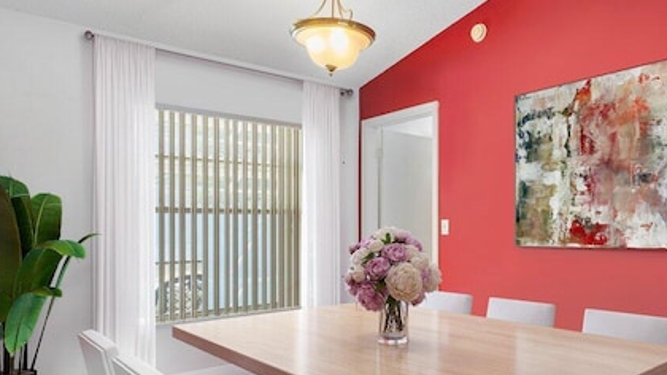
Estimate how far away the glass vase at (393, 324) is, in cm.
209.6
